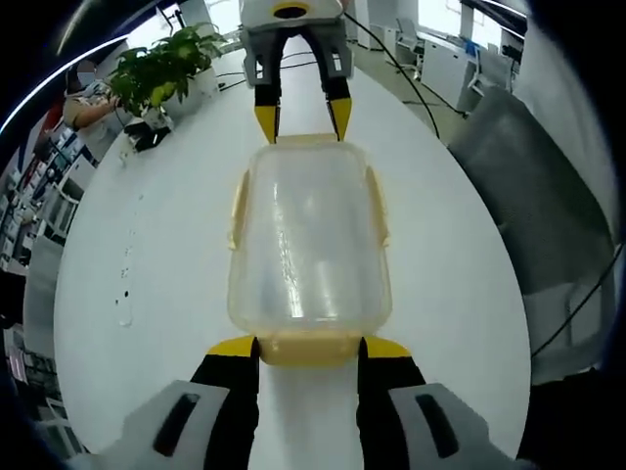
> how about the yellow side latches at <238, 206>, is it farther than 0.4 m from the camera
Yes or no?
no
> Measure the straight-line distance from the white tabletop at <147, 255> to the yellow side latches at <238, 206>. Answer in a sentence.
The direct distance between the white tabletop at <147, 255> and the yellow side latches at <238, 206> works out to 0.238 m.
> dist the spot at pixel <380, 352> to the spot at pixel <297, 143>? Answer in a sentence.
The vector from the spot at pixel <380, 352> to the spot at pixel <297, 143> has a length of 0.191 m.
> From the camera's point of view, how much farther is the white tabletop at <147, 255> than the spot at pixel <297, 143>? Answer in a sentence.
Depth-wise, the white tabletop at <147, 255> exceeds the spot at pixel <297, 143> by 0.067 m.
